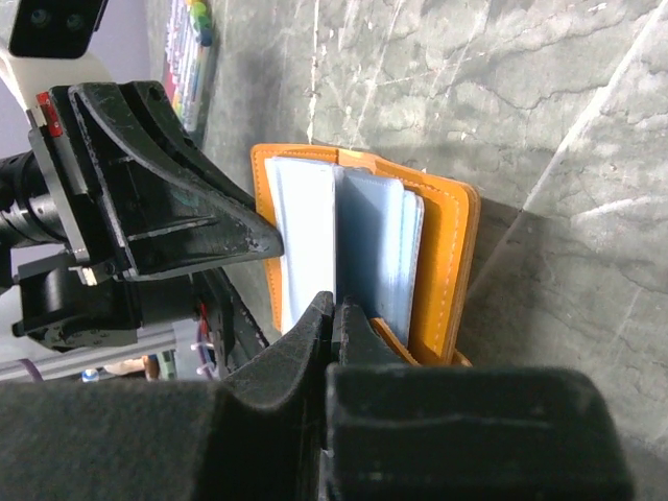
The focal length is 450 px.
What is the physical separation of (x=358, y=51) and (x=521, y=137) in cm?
8.3

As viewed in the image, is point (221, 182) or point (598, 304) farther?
point (221, 182)

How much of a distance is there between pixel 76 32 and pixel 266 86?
0.099 m

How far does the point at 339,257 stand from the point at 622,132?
106 millimetres

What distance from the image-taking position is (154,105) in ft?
0.815

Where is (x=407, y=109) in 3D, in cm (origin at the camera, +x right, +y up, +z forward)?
(2.4, 4.6, 14.6)

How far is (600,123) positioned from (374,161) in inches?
3.29

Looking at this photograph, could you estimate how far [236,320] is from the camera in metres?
0.395

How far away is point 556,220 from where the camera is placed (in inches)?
4.07

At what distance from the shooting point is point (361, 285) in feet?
0.526

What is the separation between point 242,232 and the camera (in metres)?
0.232

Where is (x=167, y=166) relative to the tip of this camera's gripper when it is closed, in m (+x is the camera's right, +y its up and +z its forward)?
(-0.084, 0.060, 0.078)

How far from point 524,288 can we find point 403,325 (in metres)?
0.038

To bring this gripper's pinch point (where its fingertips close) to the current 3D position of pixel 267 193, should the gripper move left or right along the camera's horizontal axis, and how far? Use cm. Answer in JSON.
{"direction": "left", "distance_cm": 3.4}

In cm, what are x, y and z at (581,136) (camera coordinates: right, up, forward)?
(5.4, 2.5, 9.5)

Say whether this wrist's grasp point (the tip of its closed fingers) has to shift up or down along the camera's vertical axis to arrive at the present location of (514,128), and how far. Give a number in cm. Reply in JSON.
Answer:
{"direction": "up", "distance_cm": 4.8}

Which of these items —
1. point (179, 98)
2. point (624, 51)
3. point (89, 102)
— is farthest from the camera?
point (179, 98)

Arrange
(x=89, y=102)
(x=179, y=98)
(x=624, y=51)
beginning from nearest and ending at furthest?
(x=624, y=51), (x=89, y=102), (x=179, y=98)

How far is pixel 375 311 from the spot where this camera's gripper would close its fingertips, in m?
0.013

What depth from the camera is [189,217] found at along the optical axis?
0.235 m

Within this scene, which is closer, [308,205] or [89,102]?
[308,205]

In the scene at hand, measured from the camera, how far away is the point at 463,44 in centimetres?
12.0

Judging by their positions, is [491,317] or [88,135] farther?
[88,135]

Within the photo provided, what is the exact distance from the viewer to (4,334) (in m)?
0.376

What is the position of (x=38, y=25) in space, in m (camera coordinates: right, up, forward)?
(-0.141, 0.108, 0.221)

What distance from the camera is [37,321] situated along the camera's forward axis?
1.237ft

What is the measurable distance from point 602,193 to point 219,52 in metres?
0.296
